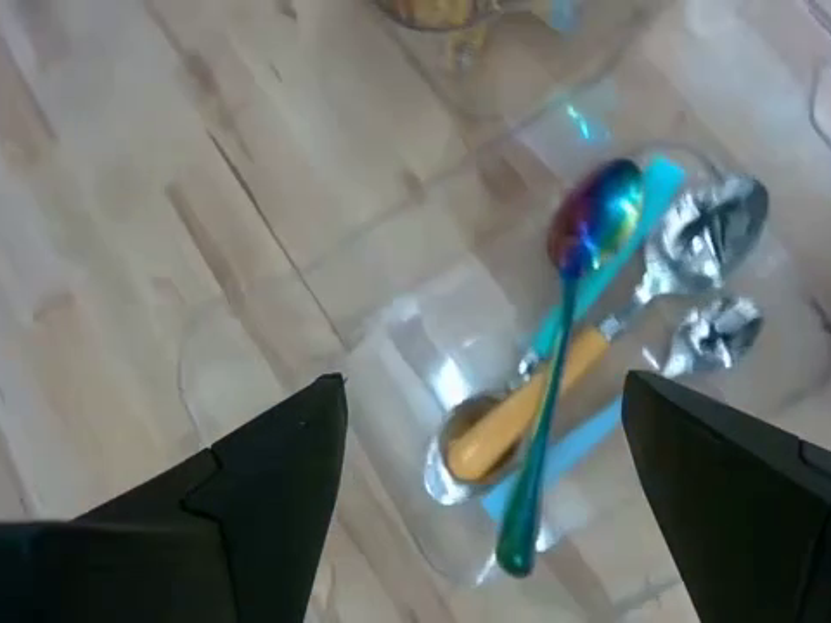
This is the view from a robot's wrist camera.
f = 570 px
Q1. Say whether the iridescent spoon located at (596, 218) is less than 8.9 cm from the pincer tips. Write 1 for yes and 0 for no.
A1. 0

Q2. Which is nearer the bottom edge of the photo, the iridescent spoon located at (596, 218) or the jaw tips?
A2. the jaw tips

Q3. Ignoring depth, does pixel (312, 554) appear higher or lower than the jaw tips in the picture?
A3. lower

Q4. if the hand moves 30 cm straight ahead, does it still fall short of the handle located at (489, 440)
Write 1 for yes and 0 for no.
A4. 0

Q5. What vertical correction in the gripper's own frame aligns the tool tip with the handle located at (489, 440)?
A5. down by 9.7 cm

